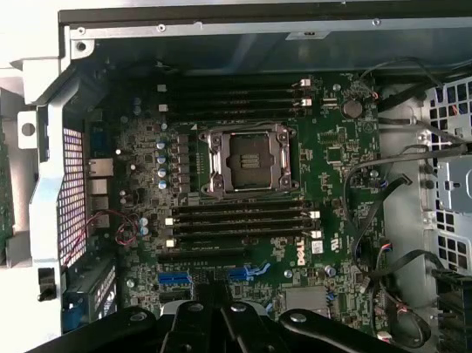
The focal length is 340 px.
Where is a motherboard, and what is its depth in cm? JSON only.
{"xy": [223, 187], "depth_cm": 35.4}
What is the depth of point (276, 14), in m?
0.216
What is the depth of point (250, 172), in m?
0.360
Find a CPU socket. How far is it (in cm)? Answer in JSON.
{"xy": [249, 159], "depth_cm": 36.0}
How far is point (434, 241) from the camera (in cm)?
37.1
